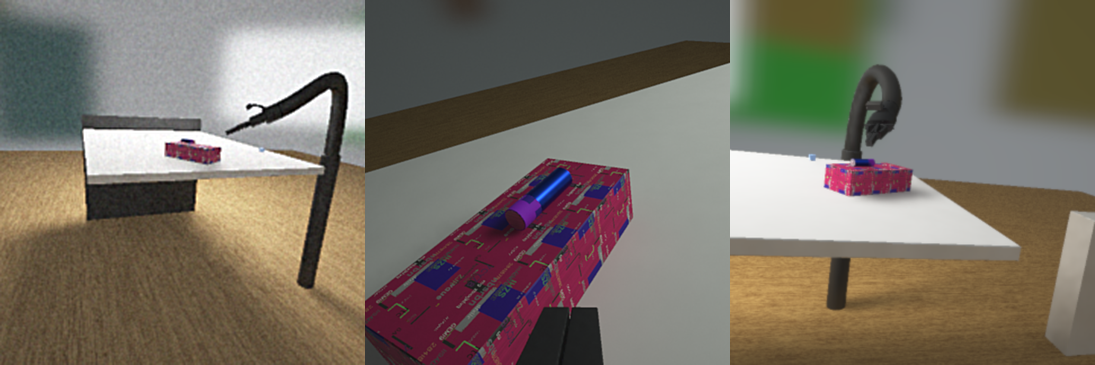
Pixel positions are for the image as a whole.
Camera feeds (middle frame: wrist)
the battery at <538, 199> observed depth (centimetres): 26
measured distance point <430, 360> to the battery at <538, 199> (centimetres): 13
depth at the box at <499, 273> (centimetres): 22
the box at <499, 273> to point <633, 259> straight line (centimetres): 13
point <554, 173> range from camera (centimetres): 29
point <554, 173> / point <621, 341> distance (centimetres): 15
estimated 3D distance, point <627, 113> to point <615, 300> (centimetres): 46
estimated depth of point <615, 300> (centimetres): 25
